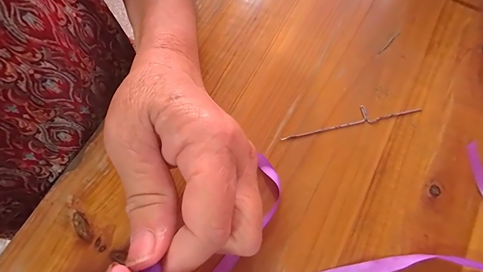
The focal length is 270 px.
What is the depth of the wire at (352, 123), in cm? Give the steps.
Endpoints: (280, 138), (416, 112)
Actual size ≈ 11.8 cm
Apparent size = √((416 - 280)² + (138 - 112)²) = 138 px
Distance = focal length · actual size / apparent size = 270 · 11.8 / 138 = 23.1 cm
